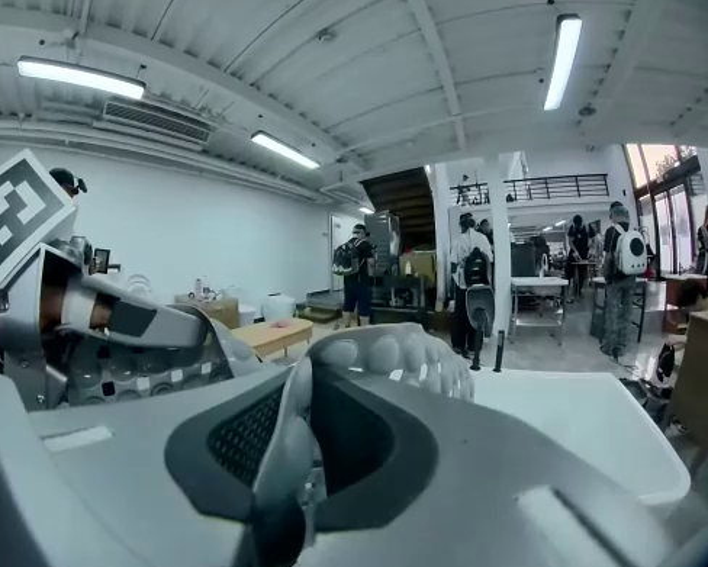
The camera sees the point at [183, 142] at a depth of 1662 mm.
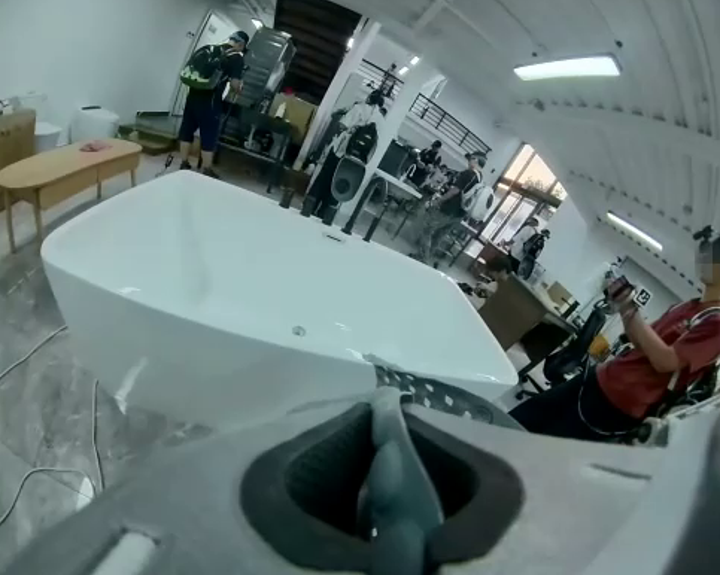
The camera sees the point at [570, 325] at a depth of 1387 mm.
